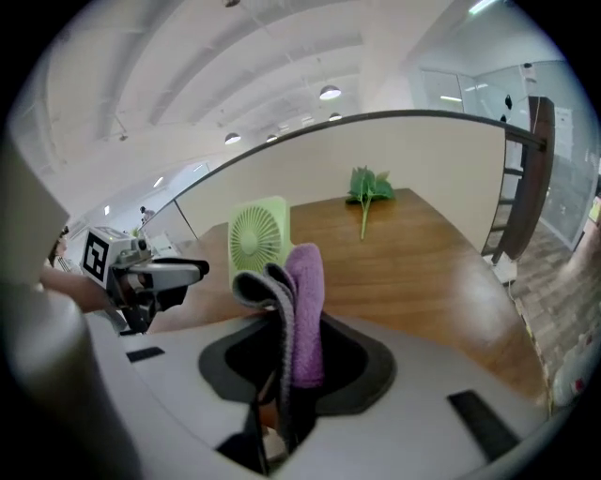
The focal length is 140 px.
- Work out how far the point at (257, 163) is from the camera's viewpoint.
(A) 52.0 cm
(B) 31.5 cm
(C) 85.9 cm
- (A) 52.0 cm
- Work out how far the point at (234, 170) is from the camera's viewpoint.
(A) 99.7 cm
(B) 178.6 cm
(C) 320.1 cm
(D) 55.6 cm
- (D) 55.6 cm
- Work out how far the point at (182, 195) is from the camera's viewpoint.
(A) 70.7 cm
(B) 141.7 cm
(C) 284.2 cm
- (A) 70.7 cm
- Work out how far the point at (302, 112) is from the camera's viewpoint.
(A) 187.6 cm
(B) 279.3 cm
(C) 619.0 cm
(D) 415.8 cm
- (D) 415.8 cm
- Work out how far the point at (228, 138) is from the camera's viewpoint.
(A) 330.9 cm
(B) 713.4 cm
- (A) 330.9 cm
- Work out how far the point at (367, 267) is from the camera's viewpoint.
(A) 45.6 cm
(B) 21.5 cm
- (B) 21.5 cm
